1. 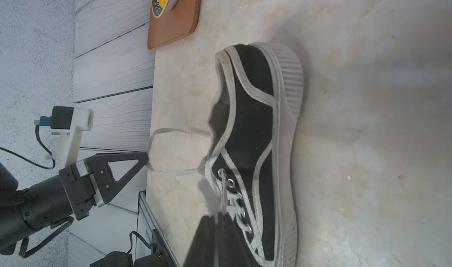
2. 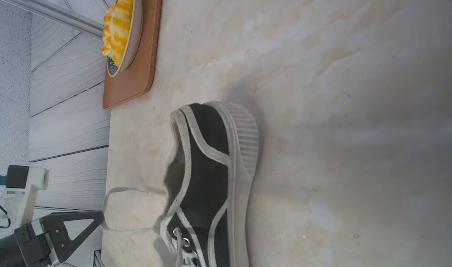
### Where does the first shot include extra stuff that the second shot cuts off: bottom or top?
bottom

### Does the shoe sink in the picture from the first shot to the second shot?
yes

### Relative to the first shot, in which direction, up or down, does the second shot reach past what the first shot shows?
up

